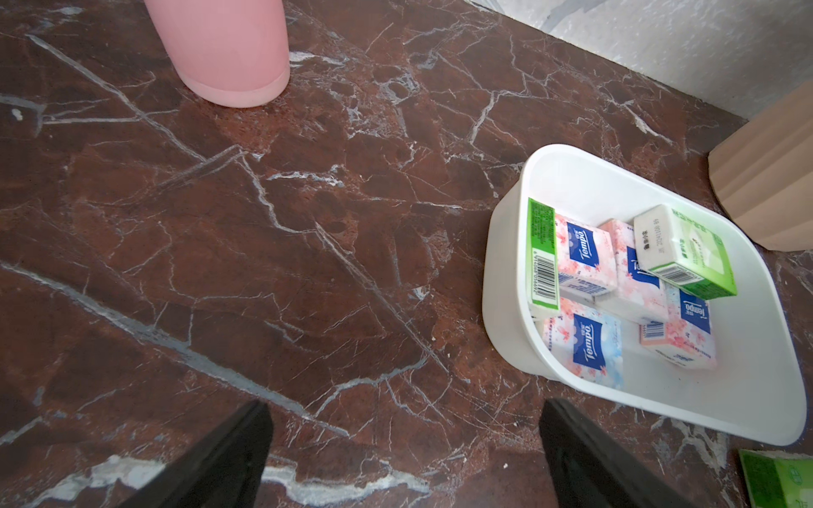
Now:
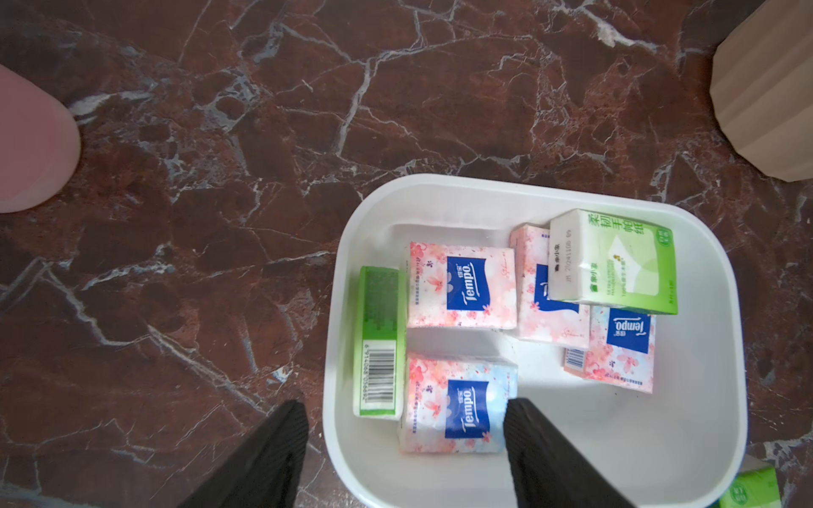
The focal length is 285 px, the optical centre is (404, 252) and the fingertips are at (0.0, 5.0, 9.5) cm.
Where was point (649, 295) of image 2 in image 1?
[719, 273]
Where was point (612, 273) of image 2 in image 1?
[694, 250]
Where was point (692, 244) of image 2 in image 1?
[738, 251]
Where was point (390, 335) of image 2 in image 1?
[550, 250]
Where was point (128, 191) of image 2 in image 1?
[316, 120]
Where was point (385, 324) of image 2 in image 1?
[546, 241]
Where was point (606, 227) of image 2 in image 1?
[684, 220]
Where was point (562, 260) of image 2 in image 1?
[652, 240]
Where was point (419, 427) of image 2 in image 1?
[554, 346]
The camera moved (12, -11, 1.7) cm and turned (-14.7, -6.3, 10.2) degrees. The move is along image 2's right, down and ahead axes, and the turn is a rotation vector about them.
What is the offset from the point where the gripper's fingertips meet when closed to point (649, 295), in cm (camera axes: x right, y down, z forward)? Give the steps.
Match in image 1: (719, 273)
Lens distortion: small
With the camera's turn undone = (719, 273) rotated by (14.7, 6.3, -10.2) degrees = (807, 126)
Disparity in y = 126 - 295 = -169 px
Pixels from centre = 126 - 252 = -126 px
Depth = (focal length × move down - pixels from centre × move ahead) / disparity = (285 × (-11) - (-126) × 1.7) / (-169) = (-3135 - (-214.2)) / (-169) = -2920.8 / (-169) = 17.3 cm
Right of the camera = (x - centre x) × depth / focal length = (649 - 404) × 17.3 / 285 = 14.9 cm
Down from the camera = (y - centre y) × depth / focal length = (295 - 252) × 17.3 / 285 = 2.6 cm
Offset = (right, down, depth) - fingertips = (14.9, 2.6, 17.3) - (0.0, 5.0, 9.5) = (14.9, -2.4, 7.8) cm
Would the fingertips close on that exact spot? no
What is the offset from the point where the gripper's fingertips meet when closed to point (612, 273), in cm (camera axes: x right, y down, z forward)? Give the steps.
Match in image 1: (694, 250)
Lens distortion: small
With the camera's turn undone = (694, 250) rotated by (14.7, 6.3, -10.2) degrees = (776, 103)
Disparity in y = 103 - 273 = -170 px
Pixels from centre = 103 - 252 = -149 px
Depth = (focal length × move down - pixels from centre × move ahead) / disparity = (285 × (-11) - (-149) × 1.7) / (-170) = (-3135 - (-253.3)) / (-170) = -2881.7 / (-170) = 17.0 cm
Right of the camera = (x - centre x) × depth / focal length = (612 - 404) × 17.0 / 285 = 12.4 cm
Down from the camera = (y - centre y) × depth / focal length = (273 - 252) × 17.0 / 285 = 1.3 cm
Offset = (right, down, depth) - fingertips = (12.4, 1.3, 17.0) - (0.0, 5.0, 9.5) = (12.4, -3.7, 7.5) cm
Would the fingertips close on that exact spot? no
